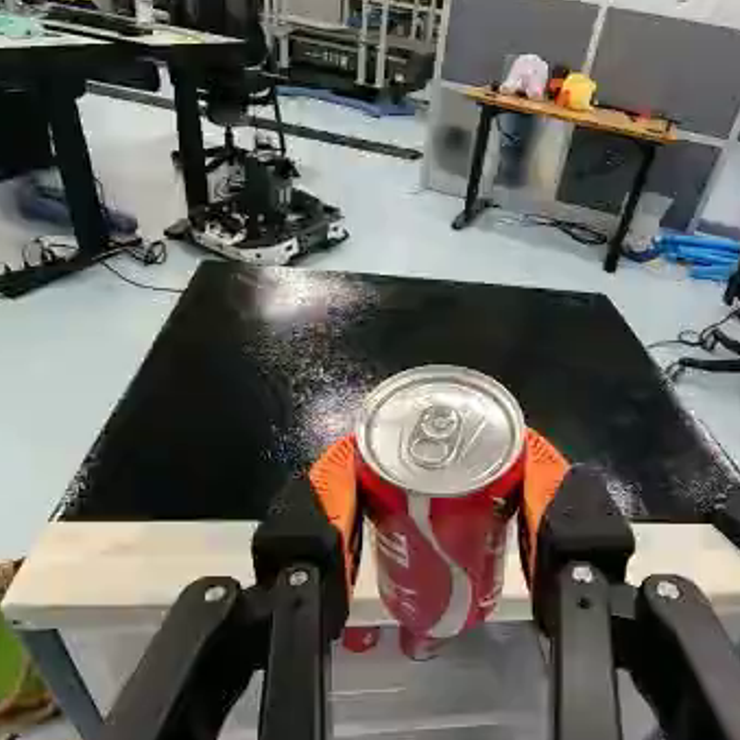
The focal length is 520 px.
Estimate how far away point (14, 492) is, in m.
1.201
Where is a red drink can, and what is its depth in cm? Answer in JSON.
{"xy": [442, 433], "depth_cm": 17.9}
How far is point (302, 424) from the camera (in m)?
0.379
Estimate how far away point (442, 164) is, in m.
3.323
